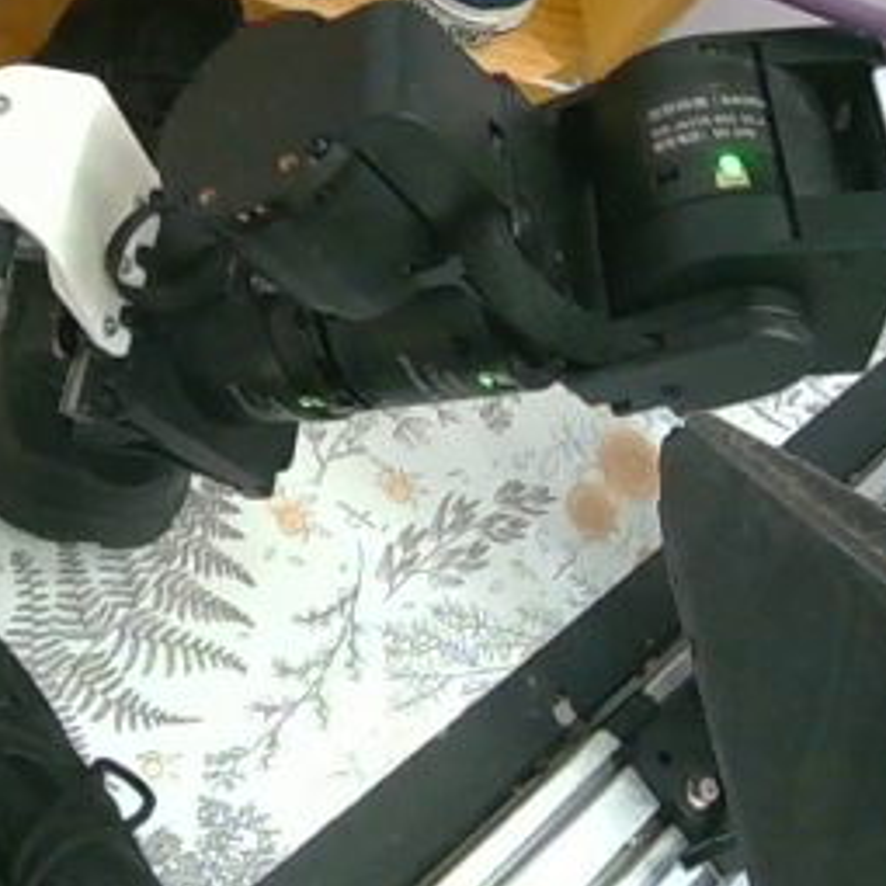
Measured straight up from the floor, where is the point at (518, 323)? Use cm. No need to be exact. ~28 cm.
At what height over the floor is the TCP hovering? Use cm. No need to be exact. ~39 cm.
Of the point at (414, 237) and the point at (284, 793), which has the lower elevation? The point at (284, 793).
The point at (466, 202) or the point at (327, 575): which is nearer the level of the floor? The point at (327, 575).
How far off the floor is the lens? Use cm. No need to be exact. ~52 cm.
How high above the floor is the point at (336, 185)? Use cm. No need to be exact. ~30 cm.
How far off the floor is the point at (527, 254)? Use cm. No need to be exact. ~30 cm.
